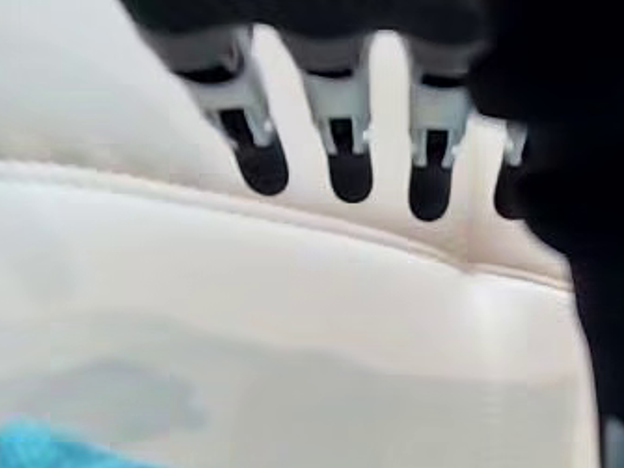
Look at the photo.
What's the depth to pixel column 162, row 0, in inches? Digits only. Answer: 3
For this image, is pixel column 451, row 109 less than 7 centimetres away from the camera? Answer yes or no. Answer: No.
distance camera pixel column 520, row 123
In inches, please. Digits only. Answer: 2
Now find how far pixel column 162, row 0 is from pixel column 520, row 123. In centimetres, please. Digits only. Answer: 5
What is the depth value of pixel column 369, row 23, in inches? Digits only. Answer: 3
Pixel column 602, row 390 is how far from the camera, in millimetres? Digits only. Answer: 58
